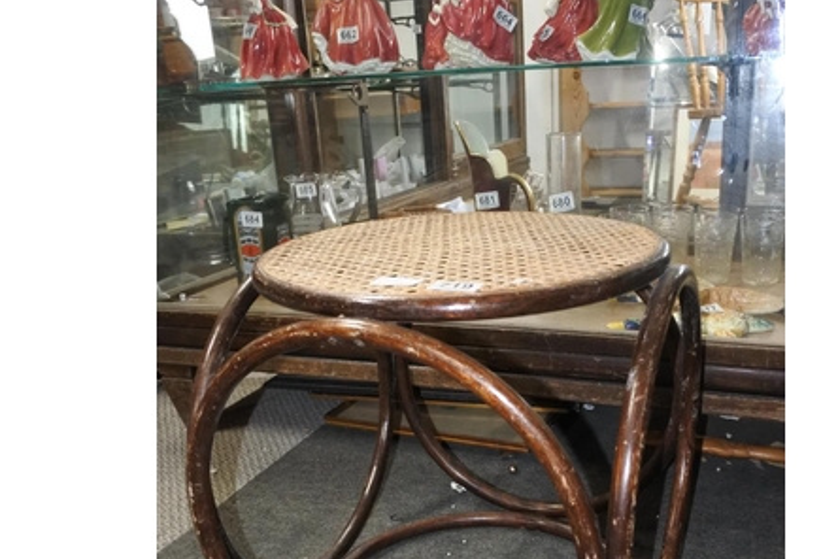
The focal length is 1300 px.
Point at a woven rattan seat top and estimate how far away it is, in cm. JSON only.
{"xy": [461, 265], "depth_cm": 125.0}
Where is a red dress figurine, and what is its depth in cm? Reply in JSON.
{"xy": [268, 36], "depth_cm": 192.4}
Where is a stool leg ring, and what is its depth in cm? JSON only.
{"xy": [535, 446], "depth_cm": 115.2}
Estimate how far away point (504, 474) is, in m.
1.83
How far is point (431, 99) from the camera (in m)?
2.00
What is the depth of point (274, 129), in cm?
209.4
